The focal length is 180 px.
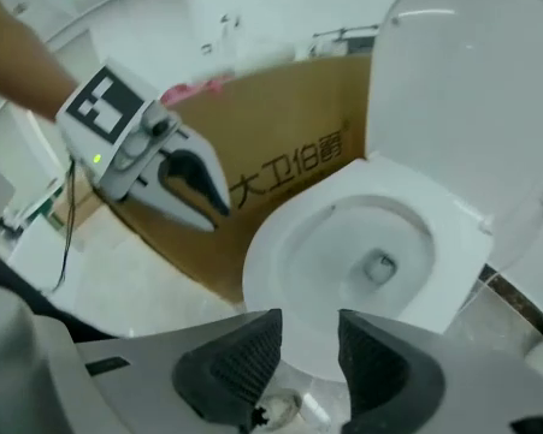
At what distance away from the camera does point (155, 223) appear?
330 millimetres

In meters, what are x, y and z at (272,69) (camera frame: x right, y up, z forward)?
(-0.010, 0.269, 0.280)

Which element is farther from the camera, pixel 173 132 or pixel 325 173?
pixel 325 173

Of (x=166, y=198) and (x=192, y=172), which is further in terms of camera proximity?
(x=192, y=172)

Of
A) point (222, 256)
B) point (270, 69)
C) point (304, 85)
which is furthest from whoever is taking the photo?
point (222, 256)

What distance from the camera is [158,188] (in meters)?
0.175

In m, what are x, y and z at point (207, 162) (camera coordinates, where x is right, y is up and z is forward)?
(-0.076, 0.063, 0.211)

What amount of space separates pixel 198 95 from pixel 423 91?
0.390 metres

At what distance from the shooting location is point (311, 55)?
371mm

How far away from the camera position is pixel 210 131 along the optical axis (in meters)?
0.298

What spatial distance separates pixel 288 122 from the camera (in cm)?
35.2

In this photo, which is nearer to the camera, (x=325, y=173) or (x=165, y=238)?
(x=165, y=238)

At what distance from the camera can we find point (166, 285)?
0.830 m

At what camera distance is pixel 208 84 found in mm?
263

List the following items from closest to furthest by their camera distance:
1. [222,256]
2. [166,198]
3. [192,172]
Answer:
[166,198]
[192,172]
[222,256]

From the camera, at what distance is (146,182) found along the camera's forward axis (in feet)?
0.560

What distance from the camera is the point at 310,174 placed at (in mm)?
455

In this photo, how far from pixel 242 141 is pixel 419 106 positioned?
344 millimetres

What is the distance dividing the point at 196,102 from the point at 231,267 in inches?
15.03

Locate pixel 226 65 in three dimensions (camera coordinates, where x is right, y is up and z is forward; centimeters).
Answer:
(-14.5, 42.2, 43.2)

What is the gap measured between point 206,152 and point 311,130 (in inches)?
10.73

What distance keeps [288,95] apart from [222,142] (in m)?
0.159

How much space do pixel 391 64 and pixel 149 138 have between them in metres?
0.406
